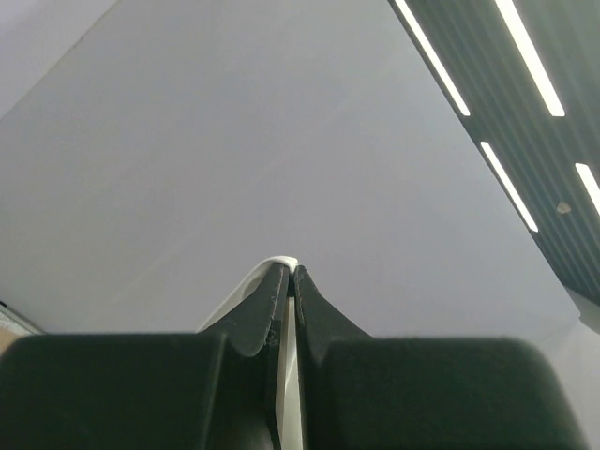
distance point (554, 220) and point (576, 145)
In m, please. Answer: 0.546 m
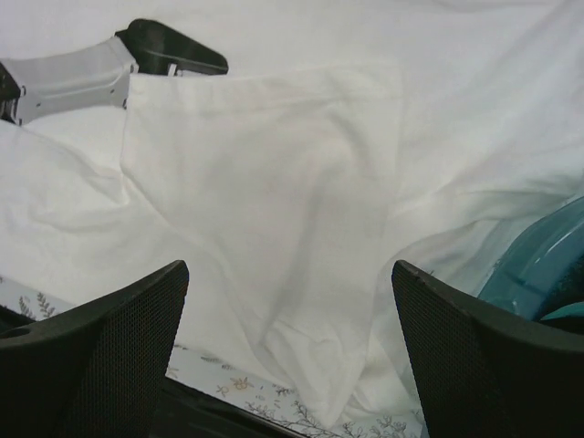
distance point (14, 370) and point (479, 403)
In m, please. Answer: 0.091 m
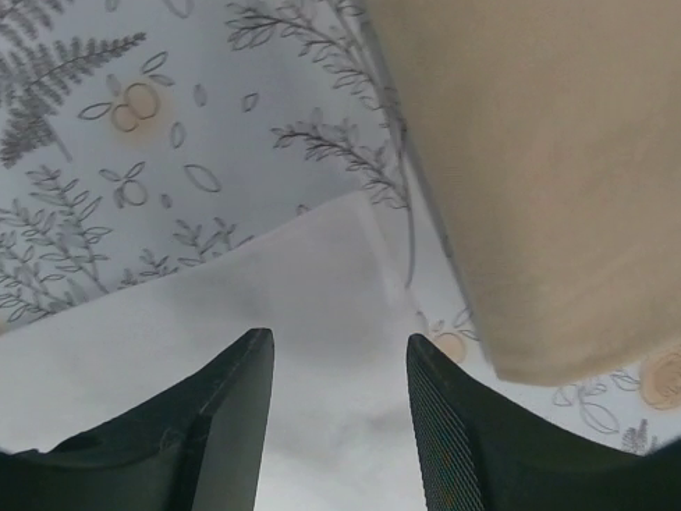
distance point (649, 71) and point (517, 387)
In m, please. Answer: 0.105 m
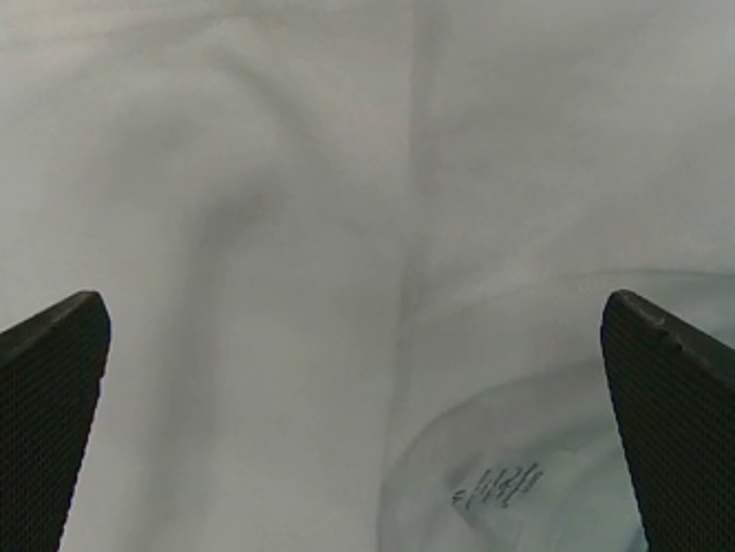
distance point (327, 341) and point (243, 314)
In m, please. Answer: 0.022 m
